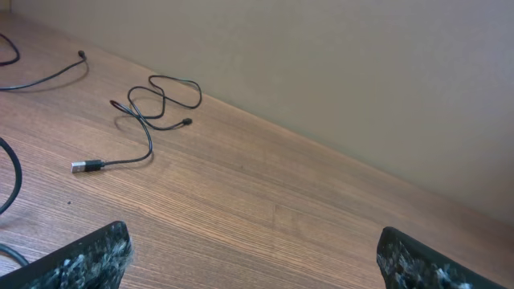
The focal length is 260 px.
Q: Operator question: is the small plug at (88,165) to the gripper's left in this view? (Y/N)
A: Y.
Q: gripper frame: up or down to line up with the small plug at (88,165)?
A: Down.
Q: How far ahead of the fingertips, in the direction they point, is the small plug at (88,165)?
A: 7.3 in.
